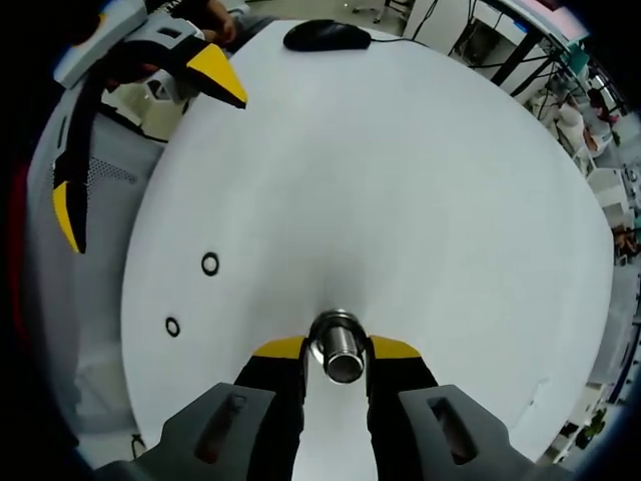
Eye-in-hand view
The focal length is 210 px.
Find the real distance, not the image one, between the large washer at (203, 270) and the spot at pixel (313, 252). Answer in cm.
9.3

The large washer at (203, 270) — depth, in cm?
15.2

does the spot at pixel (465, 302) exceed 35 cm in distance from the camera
No.

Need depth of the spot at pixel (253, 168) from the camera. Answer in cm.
16.1

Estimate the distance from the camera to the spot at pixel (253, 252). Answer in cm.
15.4

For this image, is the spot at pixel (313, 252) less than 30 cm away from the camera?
Yes.

